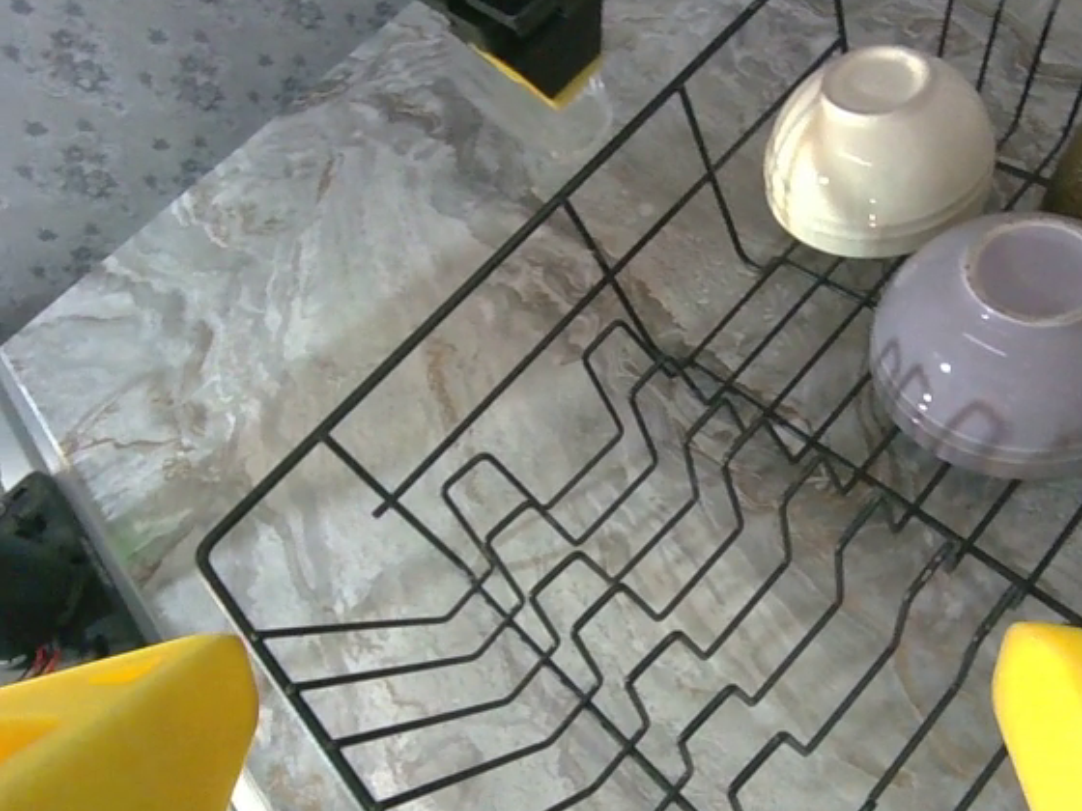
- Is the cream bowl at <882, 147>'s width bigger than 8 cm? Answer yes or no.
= yes
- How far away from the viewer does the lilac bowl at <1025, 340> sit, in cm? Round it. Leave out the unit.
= 27
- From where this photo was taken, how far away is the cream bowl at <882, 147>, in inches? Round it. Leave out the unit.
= 13
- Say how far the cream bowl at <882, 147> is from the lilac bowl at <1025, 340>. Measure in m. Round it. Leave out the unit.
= 0.12
